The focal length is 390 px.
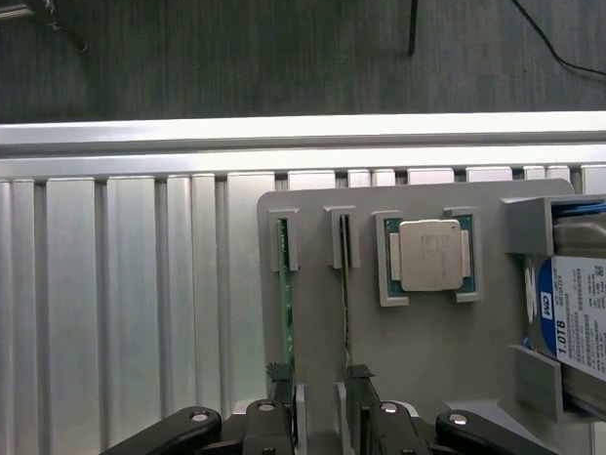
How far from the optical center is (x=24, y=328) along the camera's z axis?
9.67 inches

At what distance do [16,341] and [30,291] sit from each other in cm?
3.4

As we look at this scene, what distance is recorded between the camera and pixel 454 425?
3.62 inches

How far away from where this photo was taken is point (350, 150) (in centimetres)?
25.7

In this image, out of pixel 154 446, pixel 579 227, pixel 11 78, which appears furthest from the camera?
pixel 11 78

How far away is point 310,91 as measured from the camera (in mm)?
1101

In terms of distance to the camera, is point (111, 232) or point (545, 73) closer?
point (111, 232)

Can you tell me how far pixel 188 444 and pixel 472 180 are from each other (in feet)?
0.768

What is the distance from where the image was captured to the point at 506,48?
3.717 feet

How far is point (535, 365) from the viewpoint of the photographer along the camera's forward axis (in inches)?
8.89

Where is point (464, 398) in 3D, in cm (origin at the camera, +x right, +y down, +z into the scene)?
(10.4, 11.0, 24.5)

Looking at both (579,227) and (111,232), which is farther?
(111,232)

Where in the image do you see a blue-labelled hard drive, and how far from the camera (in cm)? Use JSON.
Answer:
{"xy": [579, 321], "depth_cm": 19.7}

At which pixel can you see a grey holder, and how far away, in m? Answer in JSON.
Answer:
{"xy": [311, 219], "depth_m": 0.246}

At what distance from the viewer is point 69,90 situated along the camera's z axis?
3.529 ft

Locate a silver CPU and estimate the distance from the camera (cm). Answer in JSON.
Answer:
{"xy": [431, 257], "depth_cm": 23.3}

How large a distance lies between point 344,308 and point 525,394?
0.413 feet

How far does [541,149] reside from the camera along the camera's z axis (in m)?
0.260

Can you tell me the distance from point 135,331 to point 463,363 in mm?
213

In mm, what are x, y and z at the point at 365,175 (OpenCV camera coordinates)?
(41, -35, 256)
